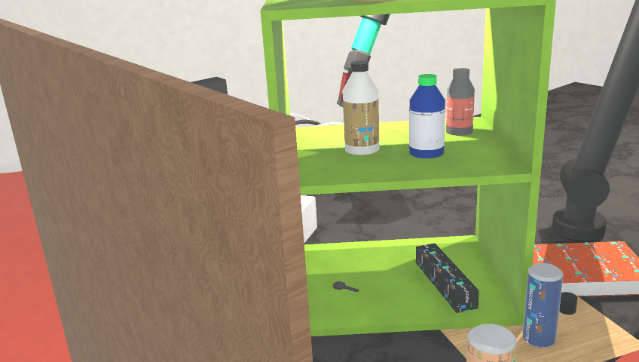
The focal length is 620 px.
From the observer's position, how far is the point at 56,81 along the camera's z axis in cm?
89.3

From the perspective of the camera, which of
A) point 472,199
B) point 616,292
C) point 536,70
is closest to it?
point 536,70

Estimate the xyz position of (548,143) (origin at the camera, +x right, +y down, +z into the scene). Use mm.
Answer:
(705, -115, 1903)

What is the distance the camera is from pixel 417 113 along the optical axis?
40.48 inches

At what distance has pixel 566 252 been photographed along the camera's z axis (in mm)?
1233

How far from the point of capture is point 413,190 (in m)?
1.633

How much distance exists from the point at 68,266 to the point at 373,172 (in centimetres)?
64.3

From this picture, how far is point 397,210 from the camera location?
1528mm

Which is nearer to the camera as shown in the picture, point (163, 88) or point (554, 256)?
point (163, 88)

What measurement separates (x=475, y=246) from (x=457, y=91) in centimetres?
36.3

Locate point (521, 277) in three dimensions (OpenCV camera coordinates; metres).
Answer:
(0.342, 0.164, 1.048)

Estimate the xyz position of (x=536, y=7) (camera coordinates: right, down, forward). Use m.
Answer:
(0.317, -0.252, 0.901)

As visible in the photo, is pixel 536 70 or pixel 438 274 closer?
pixel 536 70

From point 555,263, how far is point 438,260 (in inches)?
8.98

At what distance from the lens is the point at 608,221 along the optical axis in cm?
141.2

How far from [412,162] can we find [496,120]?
0.703ft

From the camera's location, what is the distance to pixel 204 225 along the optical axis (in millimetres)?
604

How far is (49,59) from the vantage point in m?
0.894

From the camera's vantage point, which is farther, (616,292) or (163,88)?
(616,292)

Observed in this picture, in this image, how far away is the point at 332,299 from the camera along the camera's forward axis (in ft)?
3.787

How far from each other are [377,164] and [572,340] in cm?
43.7

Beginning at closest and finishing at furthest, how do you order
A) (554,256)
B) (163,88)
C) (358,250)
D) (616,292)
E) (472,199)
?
(163,88) < (616,292) < (554,256) < (358,250) < (472,199)

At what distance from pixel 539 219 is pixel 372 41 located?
56.9cm
